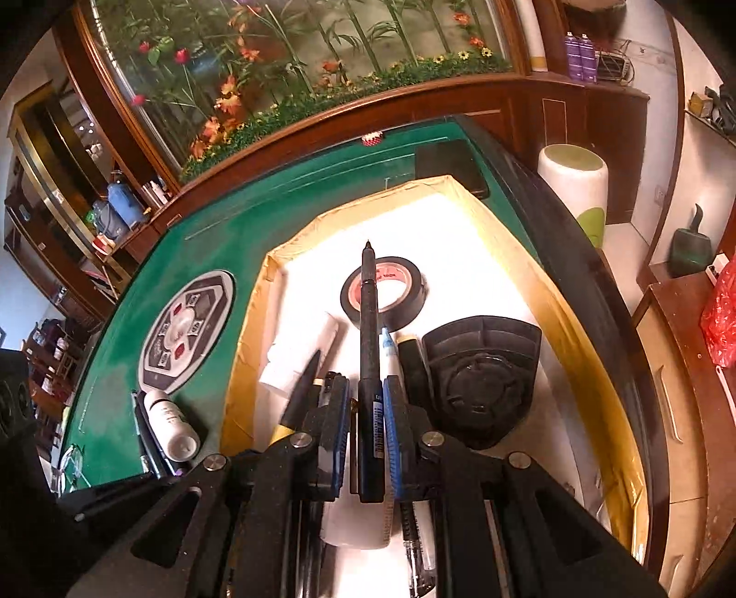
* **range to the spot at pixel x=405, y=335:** 18.3 cm
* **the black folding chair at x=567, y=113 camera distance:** not in this picture
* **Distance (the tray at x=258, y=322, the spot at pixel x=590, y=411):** 22.4 cm
